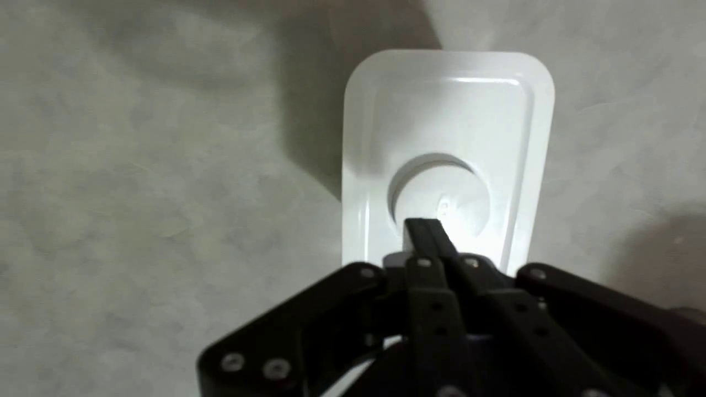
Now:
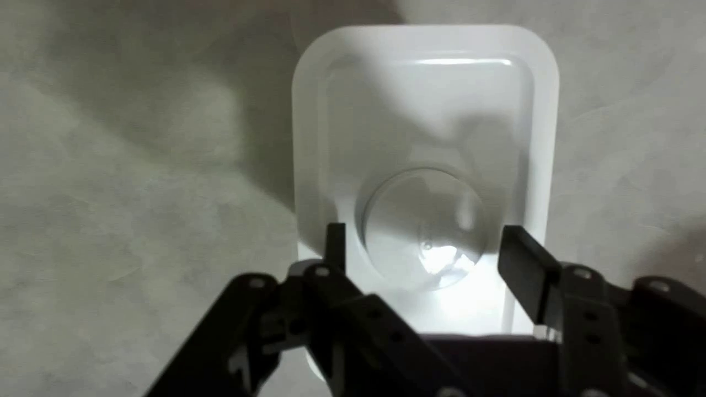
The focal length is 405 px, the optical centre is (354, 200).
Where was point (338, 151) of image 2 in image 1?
[376, 148]
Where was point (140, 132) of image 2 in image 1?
[193, 110]
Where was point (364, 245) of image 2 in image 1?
[392, 221]
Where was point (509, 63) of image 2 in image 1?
[516, 82]
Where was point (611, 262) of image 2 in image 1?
[601, 240]
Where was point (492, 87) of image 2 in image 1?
[502, 103]
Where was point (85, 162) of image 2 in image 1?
[145, 135]
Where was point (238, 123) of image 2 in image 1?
[278, 106]
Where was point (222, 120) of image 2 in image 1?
[265, 102]
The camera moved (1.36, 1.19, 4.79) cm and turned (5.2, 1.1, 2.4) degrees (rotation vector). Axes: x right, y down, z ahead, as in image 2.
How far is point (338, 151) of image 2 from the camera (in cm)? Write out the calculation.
Same point in image 1: (376, 148)
Lens distortion: small
Without the rotation = (376, 148) rotated by (-5.2, -1.1, -2.4) degrees = (367, 184)
Parallax in y = 184 - 151 = 33 px
Pixels from centre = 184 - 200 = -16 px
Depth = (focal length · move down - pixels from centre · move ahead) / parallax = (405 · 1.19 - (-16) · 4.79) / 33 = (481.95 - (-76.64)) / 33 = 558.59 / 33 = 16.9 cm
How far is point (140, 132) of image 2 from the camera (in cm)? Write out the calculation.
Same point in image 1: (193, 110)
Lens distortion: small
Without the rotation = (193, 110) rotated by (-5.2, -1.1, -2.4) degrees = (184, 154)
Parallax in x = 184 - 140 = 44 px
Pixels from centre = 184 - 354 = -170 px
Depth = (focal length · move right - pixels from centre · move ahead) / parallax = (405 · 1.36 - (-170) · 4.79) / 44 = (550.8 - (-814.3)) / 44 = 1365.1 / 44 = 31.0 cm
